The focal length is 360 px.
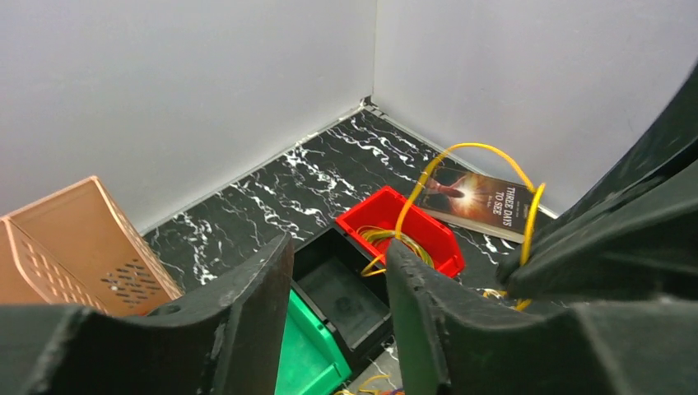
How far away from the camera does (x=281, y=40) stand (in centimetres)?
68.0

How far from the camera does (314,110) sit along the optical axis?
834 mm

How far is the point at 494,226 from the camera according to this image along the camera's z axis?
2.067 ft

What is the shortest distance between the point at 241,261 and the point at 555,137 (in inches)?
23.35

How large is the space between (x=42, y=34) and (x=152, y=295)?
372 mm

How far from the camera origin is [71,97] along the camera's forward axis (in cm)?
50.2

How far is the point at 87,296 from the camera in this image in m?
0.419

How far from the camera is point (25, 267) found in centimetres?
30.6

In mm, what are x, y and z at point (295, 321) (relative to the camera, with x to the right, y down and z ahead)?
(-69, 177, 523)

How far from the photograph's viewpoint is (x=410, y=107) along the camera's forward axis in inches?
33.99

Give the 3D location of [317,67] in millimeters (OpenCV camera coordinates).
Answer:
(-55, -292, 774)

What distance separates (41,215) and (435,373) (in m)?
0.422

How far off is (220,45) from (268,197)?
0.944 feet

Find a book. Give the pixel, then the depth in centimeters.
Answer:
(477, 197), 68.4 centimeters

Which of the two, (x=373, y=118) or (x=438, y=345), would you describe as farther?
(x=373, y=118)

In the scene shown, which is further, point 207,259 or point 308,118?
point 308,118

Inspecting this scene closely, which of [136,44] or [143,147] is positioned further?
[143,147]

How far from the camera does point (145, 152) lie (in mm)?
616
